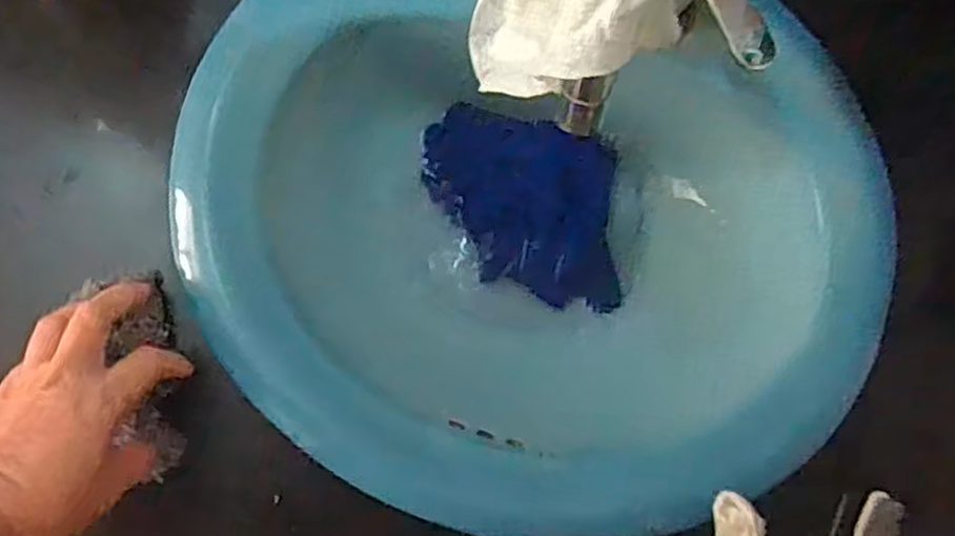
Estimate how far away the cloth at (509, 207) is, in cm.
63.1
